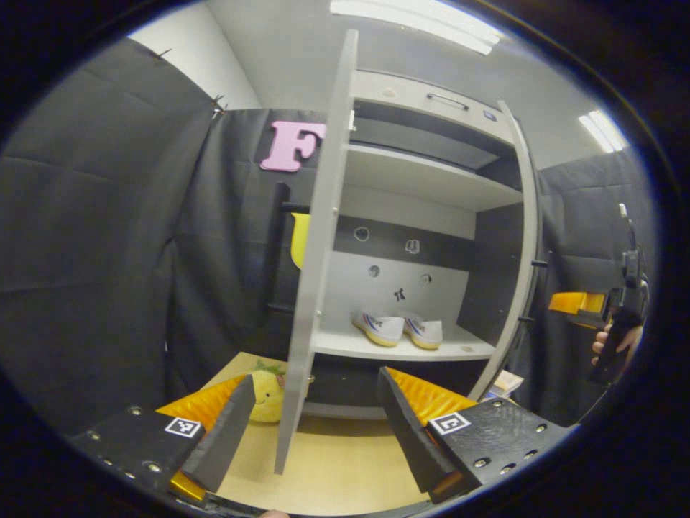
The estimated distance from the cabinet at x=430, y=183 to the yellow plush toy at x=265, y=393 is 84 centimetres.
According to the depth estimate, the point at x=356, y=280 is 73 centimetres from the camera.
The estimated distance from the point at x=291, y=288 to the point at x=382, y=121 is 80 centimetres.
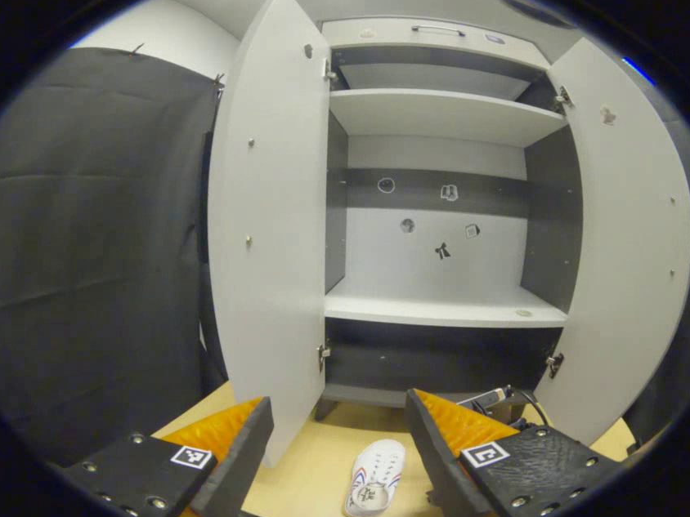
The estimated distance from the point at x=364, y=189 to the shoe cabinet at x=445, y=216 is 22 centimetres.
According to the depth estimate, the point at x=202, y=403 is 53 centimetres from the camera.
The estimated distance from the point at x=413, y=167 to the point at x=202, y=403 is 91 centimetres.
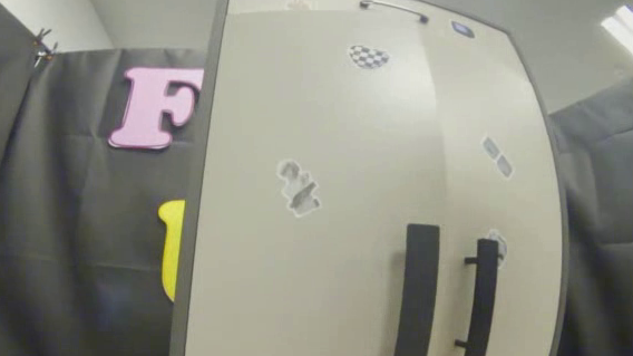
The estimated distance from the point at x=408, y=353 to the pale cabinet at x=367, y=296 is 8 centimetres.
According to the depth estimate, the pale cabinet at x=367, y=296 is 33 centimetres from the camera.
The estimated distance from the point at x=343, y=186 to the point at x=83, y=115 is 96 centimetres.
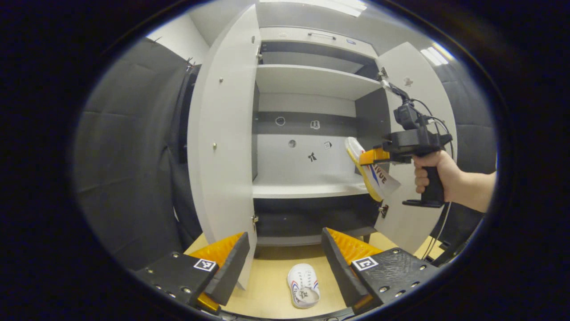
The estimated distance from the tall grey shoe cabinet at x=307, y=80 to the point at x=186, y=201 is 90 centimetres.
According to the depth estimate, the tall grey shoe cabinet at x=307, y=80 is 47 centimetres from the camera.
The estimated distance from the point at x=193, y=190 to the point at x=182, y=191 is 71 centimetres.
